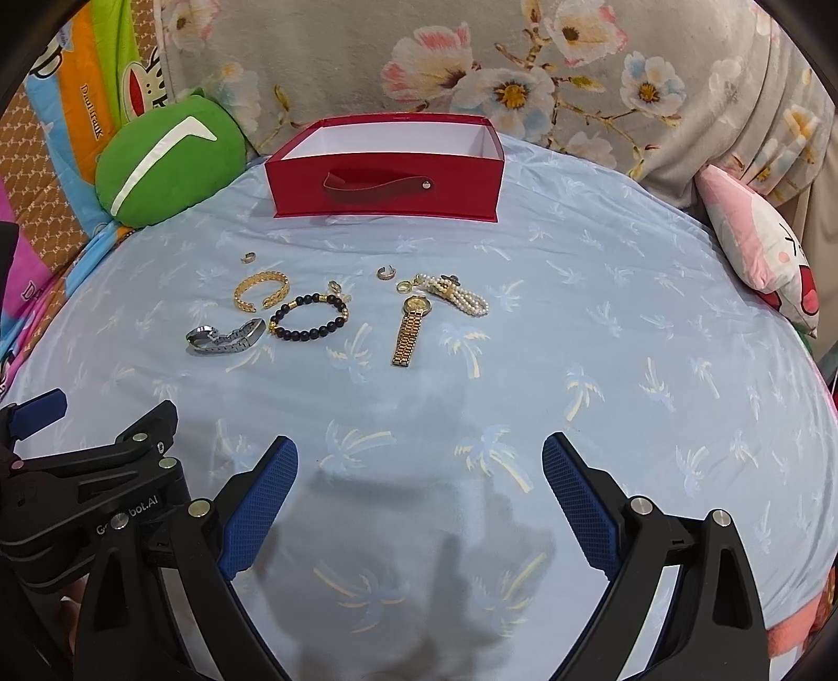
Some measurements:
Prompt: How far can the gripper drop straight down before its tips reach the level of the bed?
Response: 6.9 cm

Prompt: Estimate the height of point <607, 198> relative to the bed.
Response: 2.3 cm

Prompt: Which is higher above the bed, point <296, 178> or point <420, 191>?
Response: point <296, 178>

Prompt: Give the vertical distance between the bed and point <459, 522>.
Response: 0.0 cm

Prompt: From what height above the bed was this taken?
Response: 19.0 cm

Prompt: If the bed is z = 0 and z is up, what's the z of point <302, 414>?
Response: 0.0 cm

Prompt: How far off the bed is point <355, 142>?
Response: 5.7 cm

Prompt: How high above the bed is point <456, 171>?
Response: 6.9 cm

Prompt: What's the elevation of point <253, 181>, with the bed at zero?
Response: 1.9 cm

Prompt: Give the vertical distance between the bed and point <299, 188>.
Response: 4.3 cm

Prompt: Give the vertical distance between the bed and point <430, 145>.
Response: 5.1 cm

